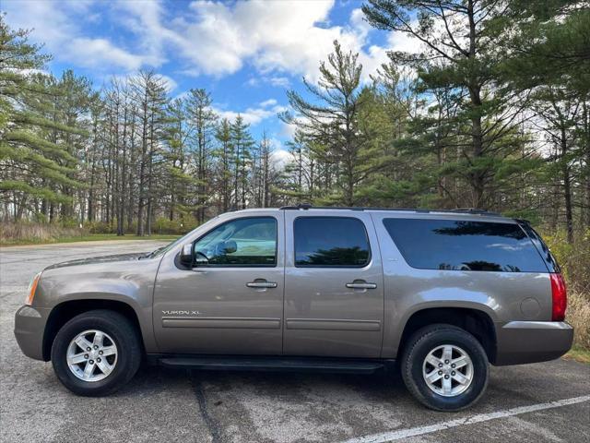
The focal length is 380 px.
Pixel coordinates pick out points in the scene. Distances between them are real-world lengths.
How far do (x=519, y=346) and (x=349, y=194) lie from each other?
71.8 feet

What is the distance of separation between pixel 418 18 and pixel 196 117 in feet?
124

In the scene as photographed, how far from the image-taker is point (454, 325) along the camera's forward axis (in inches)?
148

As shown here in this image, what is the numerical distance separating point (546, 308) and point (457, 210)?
1.19 metres

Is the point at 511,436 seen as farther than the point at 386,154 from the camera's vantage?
No

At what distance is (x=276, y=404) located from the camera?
11.5ft

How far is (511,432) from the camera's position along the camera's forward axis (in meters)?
3.08

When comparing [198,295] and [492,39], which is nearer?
[198,295]

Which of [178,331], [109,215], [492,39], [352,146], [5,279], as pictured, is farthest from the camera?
[109,215]

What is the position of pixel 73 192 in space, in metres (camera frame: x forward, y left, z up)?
(47.62, 27.58, 3.61)

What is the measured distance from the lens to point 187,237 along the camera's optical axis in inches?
148

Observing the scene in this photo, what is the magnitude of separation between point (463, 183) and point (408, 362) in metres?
17.2

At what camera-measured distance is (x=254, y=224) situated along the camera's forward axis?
3.83m

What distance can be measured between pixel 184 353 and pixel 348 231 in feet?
6.43

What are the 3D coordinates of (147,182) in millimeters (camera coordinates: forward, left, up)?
(41062, 15867, 4202)

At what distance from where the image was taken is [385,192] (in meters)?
19.2

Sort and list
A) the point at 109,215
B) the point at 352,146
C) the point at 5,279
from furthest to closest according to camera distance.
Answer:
the point at 109,215, the point at 352,146, the point at 5,279

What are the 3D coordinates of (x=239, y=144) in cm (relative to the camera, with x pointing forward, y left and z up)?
(5209, 759, 1047)

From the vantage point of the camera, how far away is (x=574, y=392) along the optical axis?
3.96 m

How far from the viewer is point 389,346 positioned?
3529 mm

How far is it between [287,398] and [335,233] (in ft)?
5.39

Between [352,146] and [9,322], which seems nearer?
[9,322]

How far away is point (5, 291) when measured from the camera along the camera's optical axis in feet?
28.2
